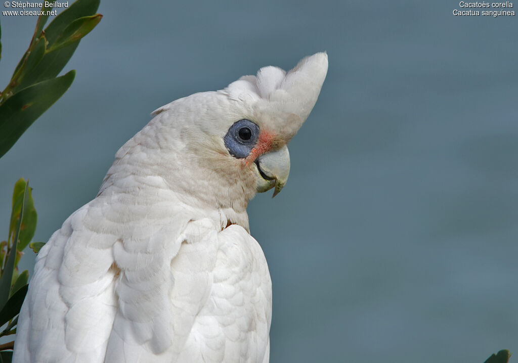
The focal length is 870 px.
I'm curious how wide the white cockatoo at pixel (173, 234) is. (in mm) Around 133 millimetres.
